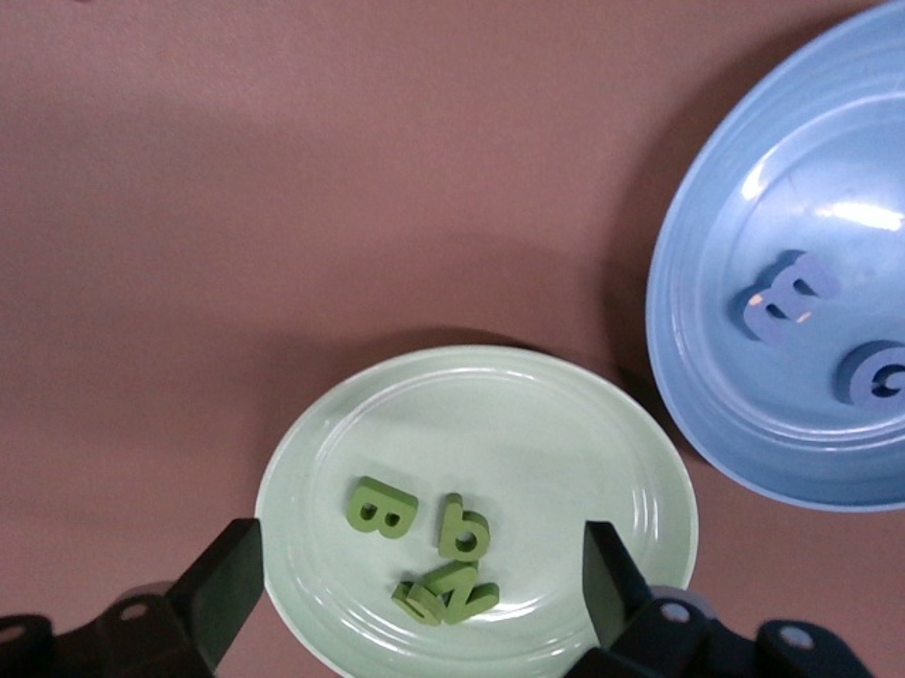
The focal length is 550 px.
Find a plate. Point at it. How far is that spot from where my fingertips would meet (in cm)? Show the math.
Where the fingertips would meet: at (422, 551), depth ≈ 16.4 cm
Plate: at (545, 451), depth ≈ 25.4 cm
Forward = object depth - fingertip depth = 25.4 - 16.4 = 9.0 cm
Right of the fingertips ≈ 5.1 cm
Down from the fingertips ≈ -1.3 cm
Straight-line distance = √(forward² + right² + down²) = √(9.0² + 5.1² + (-1.3)²) = 10.4 cm
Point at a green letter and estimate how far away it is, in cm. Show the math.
Position in the image: (382, 507)
Edge pixels: (352, 498), (410, 523)
Apparent span = √((410 - 352)² + (523 - 498)²) = 63 px
Physical span ≈ 3.0 cm
Distance = focal length · physical span / apparent span = 550 · 3.0 / 63 = 26.2 cm
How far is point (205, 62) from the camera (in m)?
0.210
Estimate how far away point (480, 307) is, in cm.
23.9
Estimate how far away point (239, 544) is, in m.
0.135
